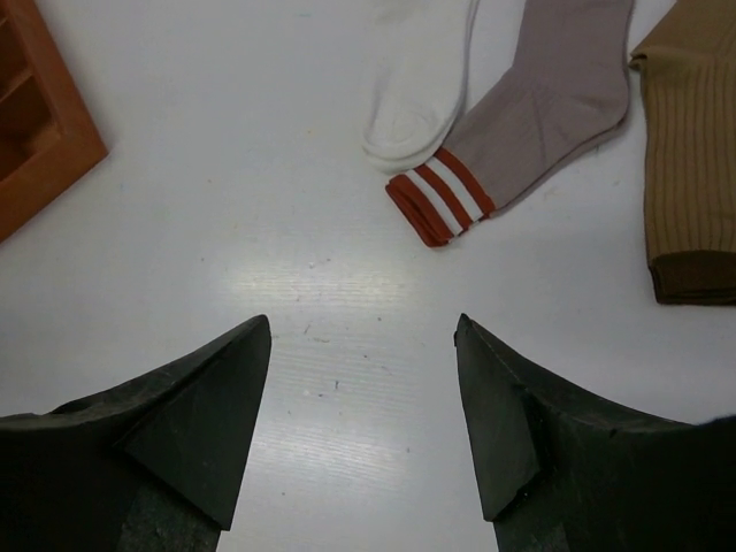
Question: How much distance separates the camera from the white table at column 230, row 171 in meters? Reply in plain English.
Answer: The picture puts the white table at column 230, row 171 at a depth of 0.419m.

Question: how about the spot at pixel column 526, row 530, is it farther than 0.06m from the camera
Answer: Yes.

Question: Tell me the distance from the camera to the spot at pixel column 98, row 496. In meters, please. Reply in plain English.
Answer: The spot at pixel column 98, row 496 lies at roughly 0.061m from the camera.

Question: From this vantage point, how far off is the spot at pixel column 66, row 147 in meters? Reply in plain English.
Answer: The z-distance from the camera to the spot at pixel column 66, row 147 is 0.430m.

Question: What is the direct line distance between the white table at column 230, row 171 and the spot at pixel column 110, row 90 in meters? Reply in plain English.
Answer: The direct distance between the white table at column 230, row 171 and the spot at pixel column 110, row 90 works out to 0.185m.

Question: When you look at this picture and think about how far things are from the camera, which would you say is nearer, the spot at pixel column 418, row 406 or the spot at pixel column 110, row 90? Reply in plain English.
Answer: In this photo, of the spot at pixel column 418, row 406 and the spot at pixel column 110, row 90, the one closer to the camera is the spot at pixel column 418, row 406.

